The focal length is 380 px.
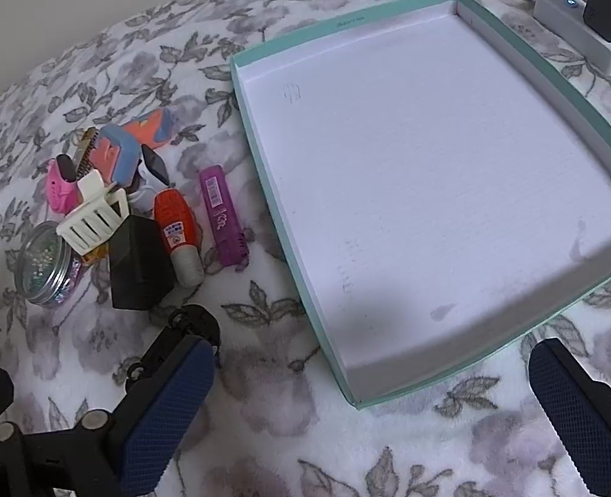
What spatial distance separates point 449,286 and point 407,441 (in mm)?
89

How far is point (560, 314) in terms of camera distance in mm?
179

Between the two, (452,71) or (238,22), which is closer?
(452,71)

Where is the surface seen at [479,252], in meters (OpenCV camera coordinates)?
(0.101, 0.003, 0.206)

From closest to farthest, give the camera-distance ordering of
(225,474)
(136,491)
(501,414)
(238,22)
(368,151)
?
(136,491) → (501,414) → (225,474) → (368,151) → (238,22)

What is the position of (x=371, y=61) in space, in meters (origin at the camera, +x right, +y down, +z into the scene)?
(0.053, -0.160, 0.296)

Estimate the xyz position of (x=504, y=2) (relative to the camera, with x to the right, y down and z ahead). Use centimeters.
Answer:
(20.4, -26.6, 30.5)

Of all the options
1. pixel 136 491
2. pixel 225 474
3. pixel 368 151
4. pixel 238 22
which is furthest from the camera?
pixel 238 22

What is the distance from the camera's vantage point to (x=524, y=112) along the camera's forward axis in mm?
238

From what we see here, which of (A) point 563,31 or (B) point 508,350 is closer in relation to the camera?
(B) point 508,350

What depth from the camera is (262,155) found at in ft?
0.862

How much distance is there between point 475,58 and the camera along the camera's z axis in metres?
0.273

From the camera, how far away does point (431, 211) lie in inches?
8.83

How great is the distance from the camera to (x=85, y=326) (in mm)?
257

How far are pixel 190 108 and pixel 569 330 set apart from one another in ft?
1.140

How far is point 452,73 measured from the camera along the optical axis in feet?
0.886

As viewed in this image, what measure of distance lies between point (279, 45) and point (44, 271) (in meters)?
0.273

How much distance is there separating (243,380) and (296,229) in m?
0.099

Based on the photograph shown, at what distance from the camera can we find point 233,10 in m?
0.395

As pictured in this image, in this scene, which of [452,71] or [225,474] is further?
[452,71]

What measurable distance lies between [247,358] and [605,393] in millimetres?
188

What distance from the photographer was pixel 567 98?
21.6 centimetres

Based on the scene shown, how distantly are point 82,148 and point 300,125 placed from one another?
0.224m
